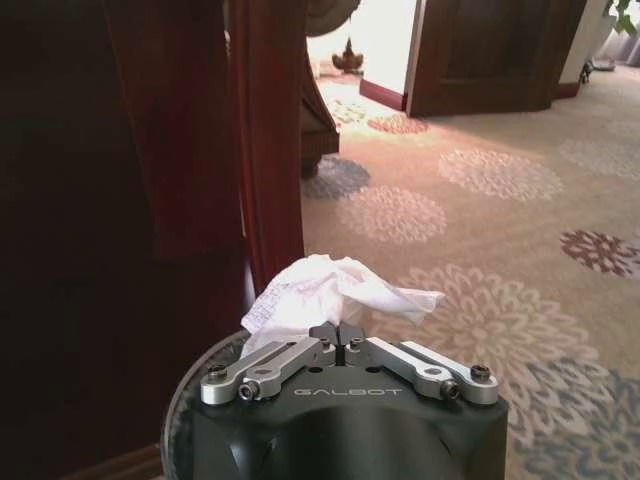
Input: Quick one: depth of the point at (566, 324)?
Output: 0.803 m.
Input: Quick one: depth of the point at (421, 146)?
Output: 1.633 m.
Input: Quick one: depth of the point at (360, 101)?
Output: 2.217 m.
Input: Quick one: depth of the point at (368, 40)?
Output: 2.171 m.
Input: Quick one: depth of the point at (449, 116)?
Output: 1.987 m.
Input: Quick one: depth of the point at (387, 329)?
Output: 0.783 m.
